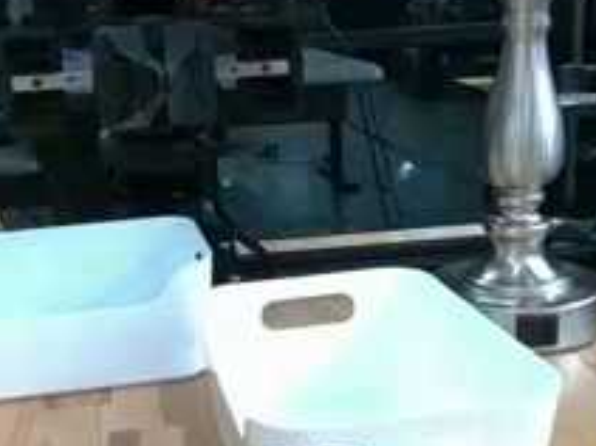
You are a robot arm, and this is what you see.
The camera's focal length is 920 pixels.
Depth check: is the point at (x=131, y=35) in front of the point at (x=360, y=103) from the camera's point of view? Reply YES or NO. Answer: YES
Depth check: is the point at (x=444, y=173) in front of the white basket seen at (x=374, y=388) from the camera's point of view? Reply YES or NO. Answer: NO
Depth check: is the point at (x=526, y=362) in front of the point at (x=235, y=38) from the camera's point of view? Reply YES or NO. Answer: YES
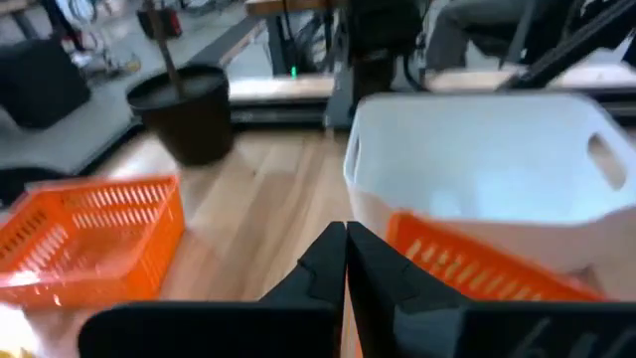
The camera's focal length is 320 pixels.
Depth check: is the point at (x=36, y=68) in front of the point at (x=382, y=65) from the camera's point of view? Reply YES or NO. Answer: NO
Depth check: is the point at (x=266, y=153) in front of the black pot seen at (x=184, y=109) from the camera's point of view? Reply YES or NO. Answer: NO
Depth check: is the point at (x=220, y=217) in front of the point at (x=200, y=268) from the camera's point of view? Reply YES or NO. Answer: NO
